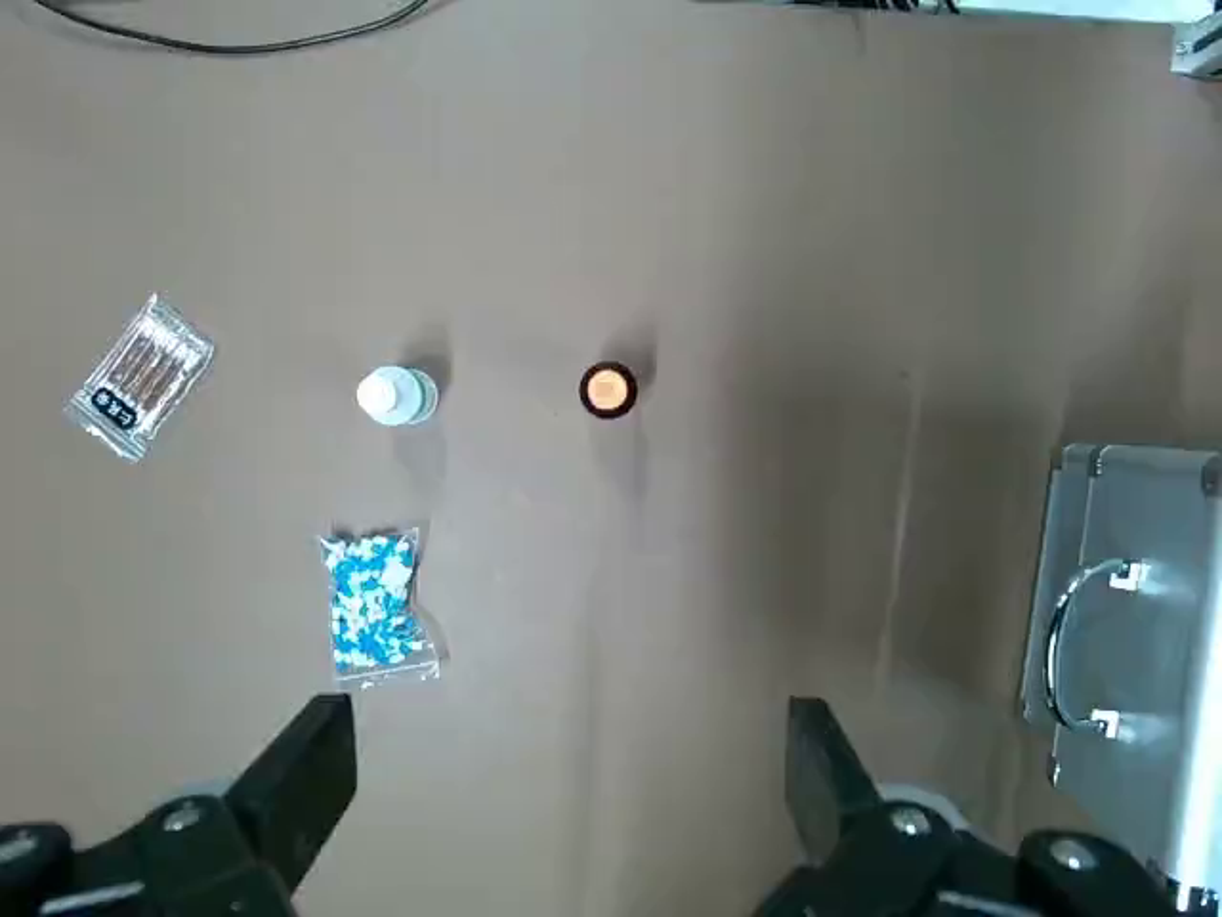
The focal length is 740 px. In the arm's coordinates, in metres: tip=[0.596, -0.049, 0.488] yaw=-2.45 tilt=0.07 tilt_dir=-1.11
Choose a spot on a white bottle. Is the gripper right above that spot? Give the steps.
White bottle: pixel (396, 396)
Going straight down, the gripper lands at: (605, 495)
Error right in the image ≈ -0.153 m
Error up in the image ≈ 0.083 m
Image right, in the arm's axes = (cos(yaw), sin(yaw)) = (cos(-2.45), sin(-2.45)) = (-0.770, -0.638)
Image up, in the arm's axes = (-sin(yaw), cos(yaw)) = (0.638, -0.770)
Move = error right × image right + error up × image up = -0.153 × (-0.770, -0.638) + 0.083 × (0.638, -0.770) = (0.171, 0.034) m
Target = tip + move = (0.596, -0.049) + (0.171, 0.034) = (0.767, -0.015) m
Length of the move = √(0.171² + 0.034²) = 0.174 m
Lined up (within 0.02 m)? 0.174 ≥ 0.02, so no
